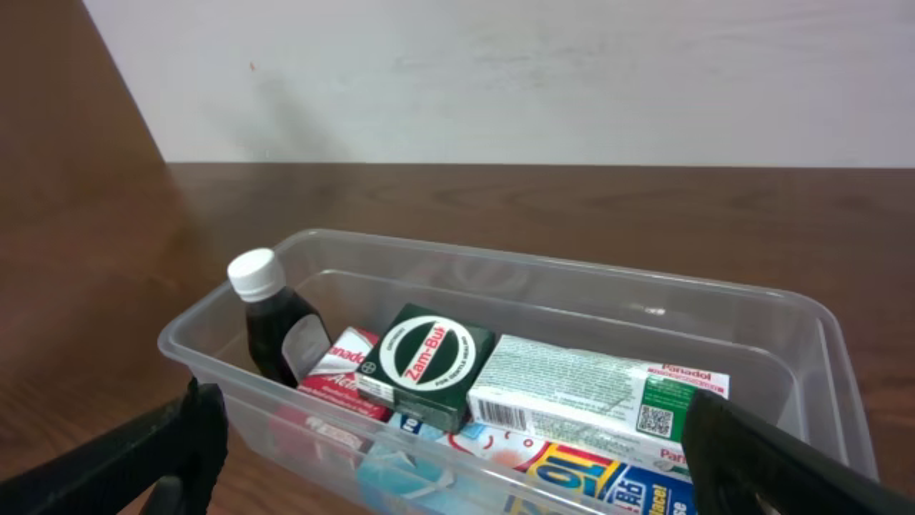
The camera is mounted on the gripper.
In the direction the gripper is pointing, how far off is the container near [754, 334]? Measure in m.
0.116 metres

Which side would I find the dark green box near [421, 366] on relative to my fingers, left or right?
left

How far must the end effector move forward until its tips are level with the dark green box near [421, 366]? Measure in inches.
5.6 inches

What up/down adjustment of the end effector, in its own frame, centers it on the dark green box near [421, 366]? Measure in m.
0.095 metres down

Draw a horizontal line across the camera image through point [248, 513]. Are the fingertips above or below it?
above

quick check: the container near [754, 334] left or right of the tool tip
right

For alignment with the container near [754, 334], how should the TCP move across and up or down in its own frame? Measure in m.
0.145 metres right, 0.056 metres down

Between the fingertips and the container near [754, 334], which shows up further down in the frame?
the fingertips

